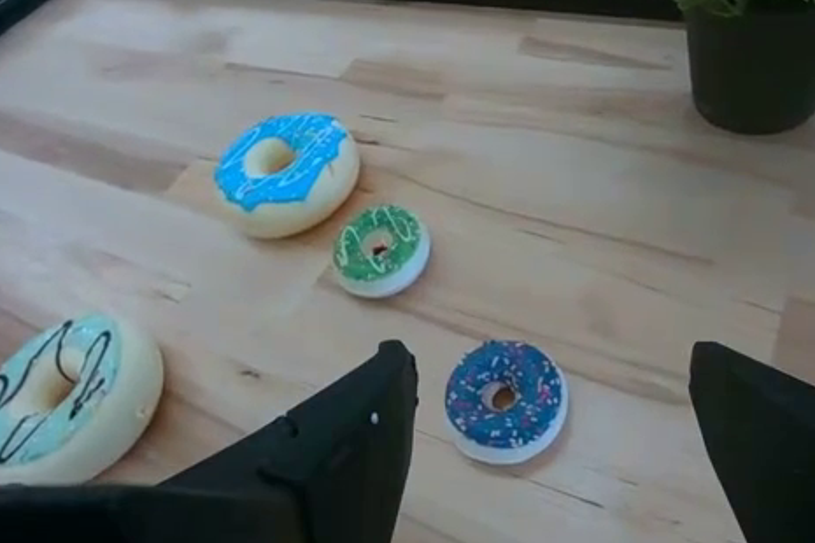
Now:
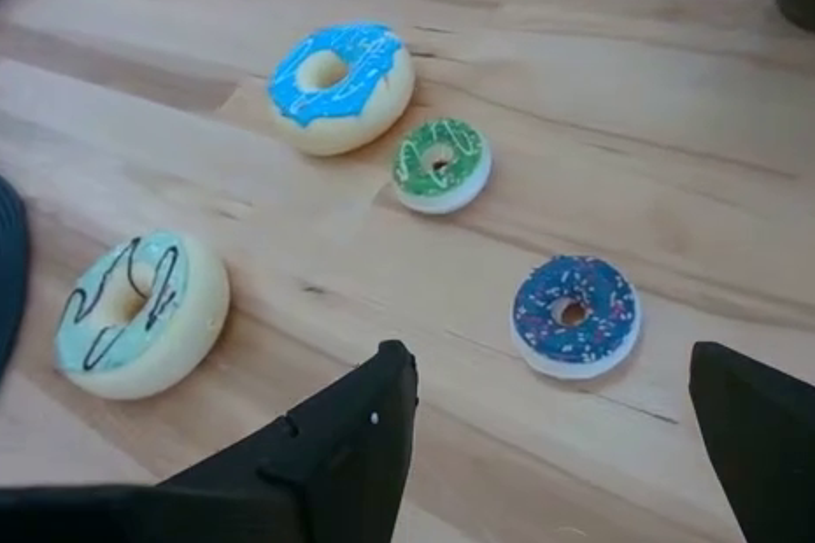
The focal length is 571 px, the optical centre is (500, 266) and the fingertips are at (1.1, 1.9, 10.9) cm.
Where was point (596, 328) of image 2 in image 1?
[523, 413]
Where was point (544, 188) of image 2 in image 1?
[480, 273]
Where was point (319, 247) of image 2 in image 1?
[258, 331]
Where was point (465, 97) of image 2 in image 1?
[407, 183]
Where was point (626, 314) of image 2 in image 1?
[553, 399]
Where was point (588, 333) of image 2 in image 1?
[515, 418]
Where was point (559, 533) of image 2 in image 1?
out of view
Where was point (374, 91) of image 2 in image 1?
[318, 178]
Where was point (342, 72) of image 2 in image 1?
[289, 159]
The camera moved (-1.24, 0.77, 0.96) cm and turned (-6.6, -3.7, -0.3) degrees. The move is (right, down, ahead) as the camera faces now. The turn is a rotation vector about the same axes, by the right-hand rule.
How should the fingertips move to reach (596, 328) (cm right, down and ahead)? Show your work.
Match in image 1: (523, 413)
Lens distortion: small
With the camera's turn undone = (523, 413) rotated by (6.6, 3.7, 0.3) degrees = (559, 345)
Disparity in x = 559 - 596 = -37 px
Pixels from centre = 559 - 500 = 59 px
Depth = (focal length * move right - pixels from centre * move ahead) / disparity = (571 * (-1.24) - 59 * 0.96) / (-37) = (-708.04 - 56.64) / (-37) = -764.68 / (-37) = 20.7 cm
Right of the camera = (x - centre x) * depth / focal length = (596 - 500) * 20.7 / 571 = 3.5 cm
Down from the camera = (y - centre y) * depth / focal length = (328 - 266) * 20.7 / 571 = 2.2 cm
From the fingertips = (right, down, depth) - fingertips = (3.5, 2.2, 20.7) - (1.1, 1.9, 10.9) = (2.4, 0.3, 9.8) cm
Is that point where the fingertips would close? no
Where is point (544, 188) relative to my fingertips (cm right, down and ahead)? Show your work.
Match in image 1: (480, 273)
Lens distortion: small
With the camera's turn undone = (480, 273) rotated by (6.6, 3.7, 0.3) degrees = (517, 207)
Disparity in x = 517 - 544 = -27 px
Pixels from centre = 517 - 500 = 17 px
Depth = (focal length * move right - pixels from centre * move ahead) / disparity = (571 * (-1.24) - 17 * 0.96) / (-27) = (-708.04 - 16.32) / (-27) = -724.36 / (-27) = 26.8 cm
Right of the camera = (x - centre x) * depth / focal length = (544 - 500) * 26.8 / 571 = 2.1 cm
Down from the camera = (y - centre y) * depth / focal length = (188 - 266) * 26.8 / 571 = -3.7 cm
From the fingertips = (right, down, depth) - fingertips = (2.1, -3.7, 26.8) - (1.1, 1.9, 10.9) = (1.0, -5.6, 15.9) cm
Is that point where the fingertips would close? no
